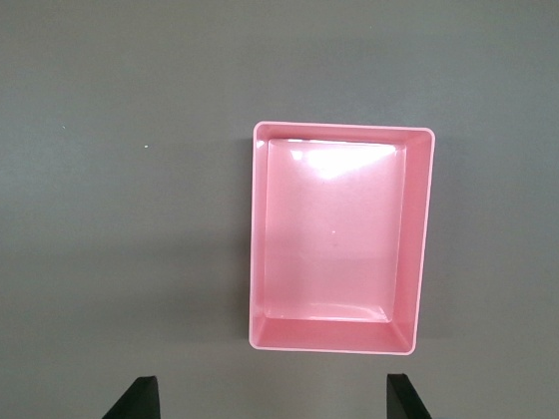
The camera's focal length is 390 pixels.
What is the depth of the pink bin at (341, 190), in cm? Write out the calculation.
True span ≈ 32.5 cm
Edge pixels: (334, 351), (344, 124)
Span in pixels = sqrt((344 - 334)^2 + (351 - 124)^2) = 227 px
Distance from the camera = focal length * true span / span in pixels = 390 * 32.5 / 227 = 55.8 cm
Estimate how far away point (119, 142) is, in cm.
61.2
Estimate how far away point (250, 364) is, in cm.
67.3
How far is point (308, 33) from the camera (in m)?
0.578
